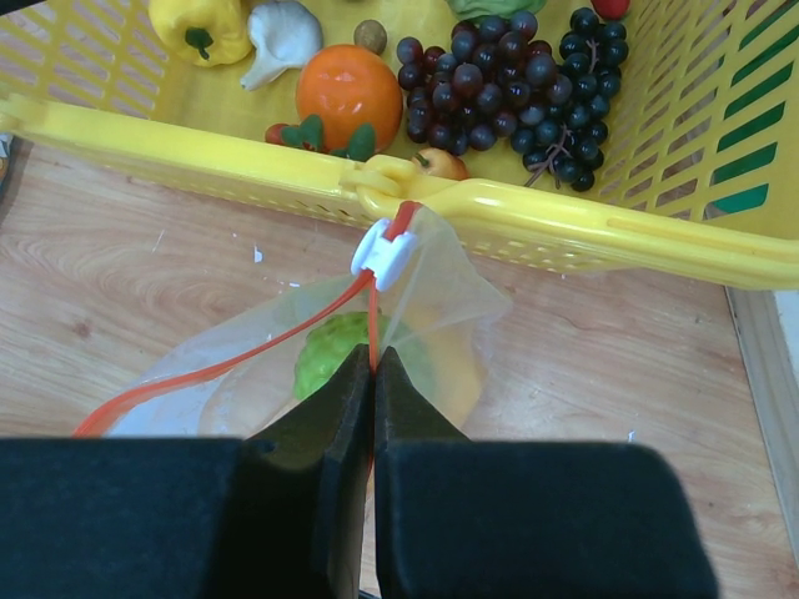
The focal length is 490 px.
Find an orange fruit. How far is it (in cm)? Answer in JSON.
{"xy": [347, 86], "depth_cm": 35.1}
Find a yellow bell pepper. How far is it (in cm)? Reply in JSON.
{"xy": [204, 31], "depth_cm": 37.9}
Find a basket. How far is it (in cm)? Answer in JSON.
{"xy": [692, 199], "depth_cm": 22.4}
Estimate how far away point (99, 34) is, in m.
0.354
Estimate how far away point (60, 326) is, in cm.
42.9
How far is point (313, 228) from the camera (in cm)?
41.1
